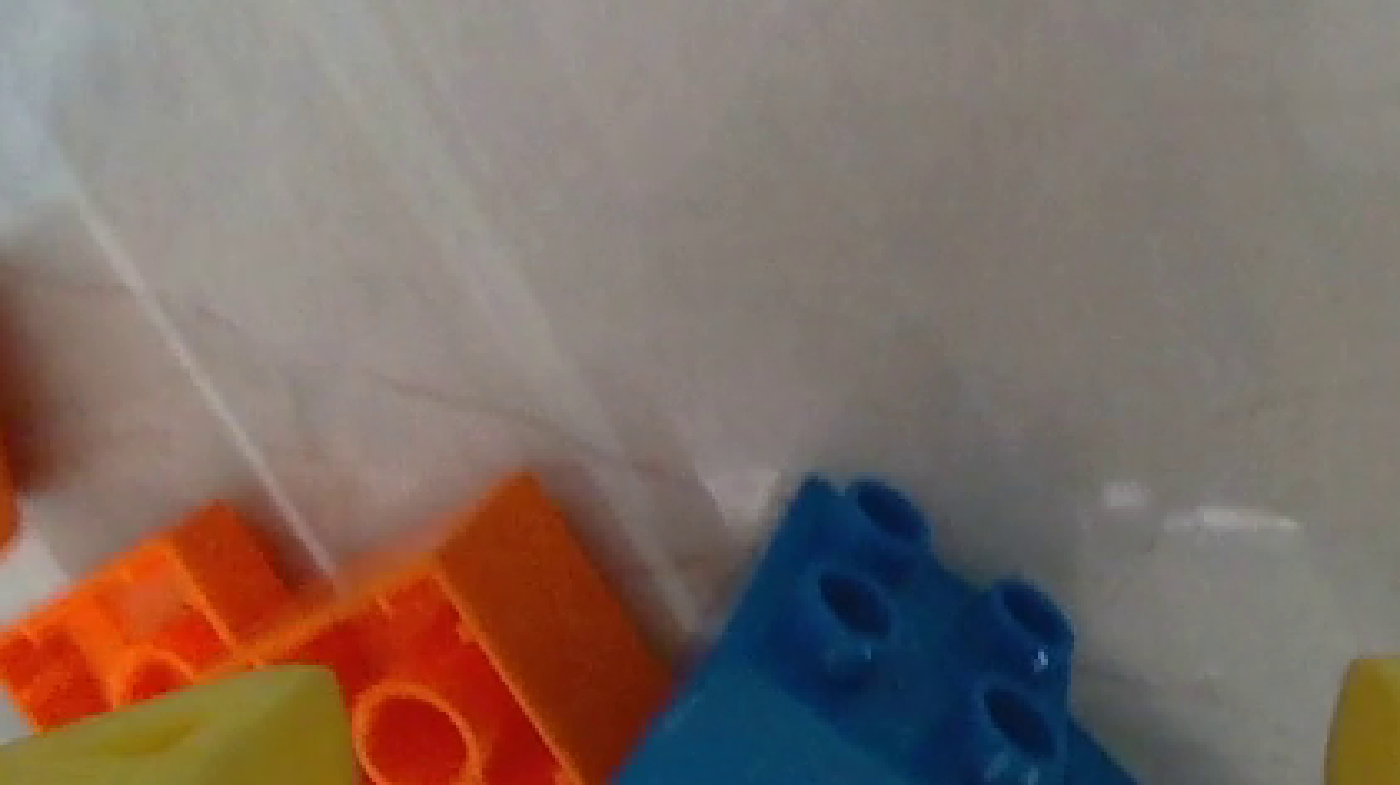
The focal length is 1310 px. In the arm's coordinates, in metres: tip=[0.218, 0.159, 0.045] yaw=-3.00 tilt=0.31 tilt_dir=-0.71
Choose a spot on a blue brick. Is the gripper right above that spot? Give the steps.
Blue brick: pixel (882, 750)
Going straight down, the gripper lands at: (862, 656)
Gap right in the image ≈ 0.002 m
Gap up in the image ≈ -0.005 m
Image right, in the arm's axes = (cos(yaw), sin(yaw)) = (cos(-3.00), sin(-3.00)) = (-0.990, -0.141)
Image up, in the arm's axes = (-sin(yaw), cos(yaw)) = (0.141, -0.990)
Move = gap right · image right + gap up · image up = 0.002 · (-0.990, -0.141) + (-0.005) · (0.141, -0.990) = (-0.003, 0.005) m
Target = tip + move = (0.218, 0.159) + (-0.003, 0.005) = (0.215, 0.164) m
Length of the move = √((-0.003)² + 0.005²) = 0.006 m
Lined up (within 0.02 m)? 0.006 < 0.02, so yes
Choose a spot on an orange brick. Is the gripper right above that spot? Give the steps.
Orange brick: pixel (483, 766)
Going straight down, the gripper lands at: (862, 656)
Gap right in the image ≈ -0.037 m
Gap up in the image ≈ -0.019 m
Image right, in the arm's axes = (cos(yaw), sin(yaw)) = (cos(-3.00), sin(-3.00)) = (-0.990, -0.141)
Image up, in the arm's axes = (-sin(yaw), cos(yaw)) = (0.141, -0.990)
Move = gap right · image right + gap up · image up = -0.037 · (-0.990, -0.141) + (-0.019) · (0.141, -0.990) = (0.034, 0.024) m
Target = tip + move = (0.218, 0.159) + (0.034, 0.024) = (0.252, 0.183) m
Length of the move = √(0.034² + 0.024²) = 0.042 m
Lined up (within 0.02 m)? 0.042 ≥ 0.02, so no
